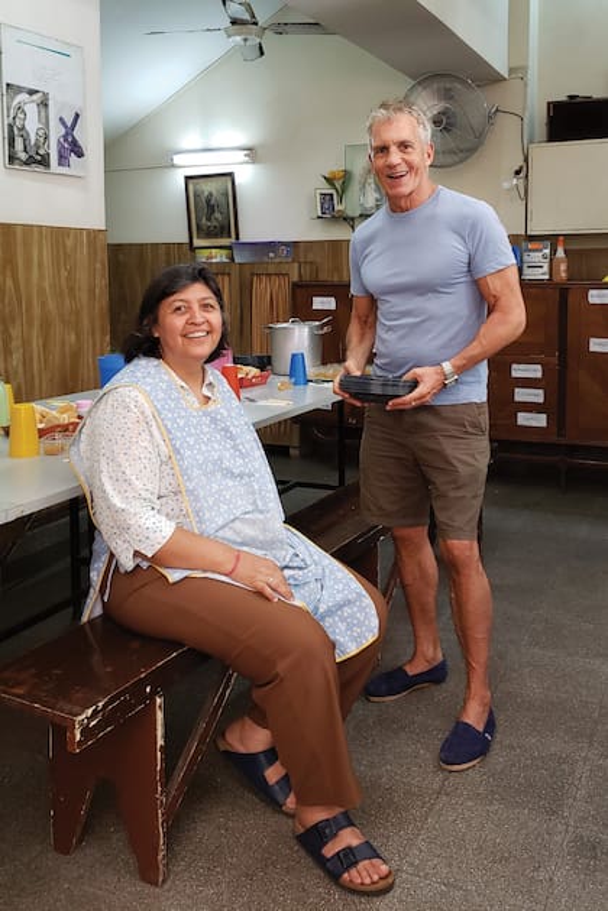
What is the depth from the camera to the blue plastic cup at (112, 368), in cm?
307.6
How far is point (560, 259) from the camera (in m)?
5.29
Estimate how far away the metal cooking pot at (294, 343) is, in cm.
404.7
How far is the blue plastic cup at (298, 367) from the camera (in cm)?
377.7
